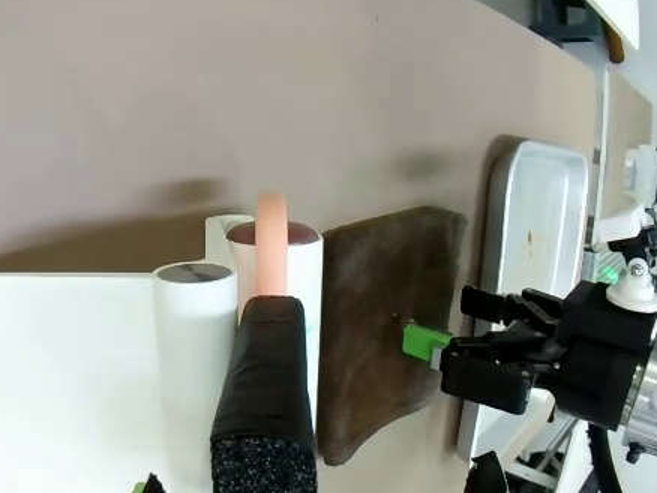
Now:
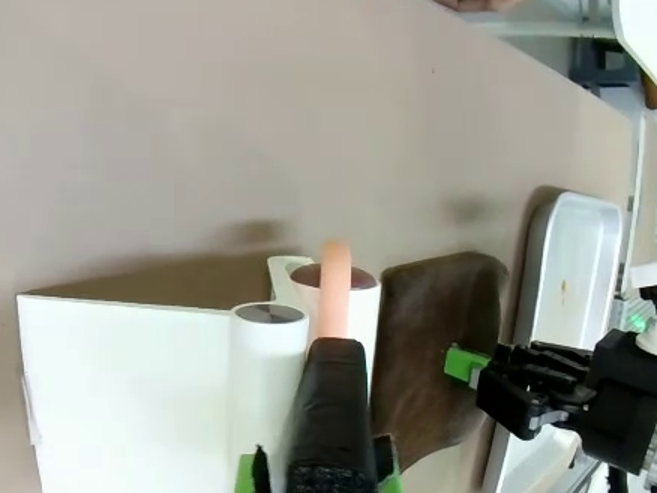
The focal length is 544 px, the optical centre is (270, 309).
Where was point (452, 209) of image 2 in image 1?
[404, 164]
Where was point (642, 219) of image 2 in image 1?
[610, 172]
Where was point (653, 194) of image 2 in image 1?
[620, 146]
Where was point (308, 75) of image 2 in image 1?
[240, 26]
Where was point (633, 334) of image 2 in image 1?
[604, 287]
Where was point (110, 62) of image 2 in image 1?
[24, 25]
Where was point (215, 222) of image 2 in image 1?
[146, 184]
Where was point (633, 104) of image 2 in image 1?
[597, 57]
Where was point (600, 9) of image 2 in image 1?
out of view
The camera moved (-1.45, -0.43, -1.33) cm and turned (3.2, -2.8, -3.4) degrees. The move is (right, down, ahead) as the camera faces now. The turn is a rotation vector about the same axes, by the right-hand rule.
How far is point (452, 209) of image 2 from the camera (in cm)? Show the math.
In image 1: (404, 164)
Lens distortion: too large to triangulate
Depth ≈ 37.5 cm
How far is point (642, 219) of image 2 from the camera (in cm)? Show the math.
In image 1: (610, 172)
Lens distortion: too large to triangulate
Depth ≈ 153.5 cm
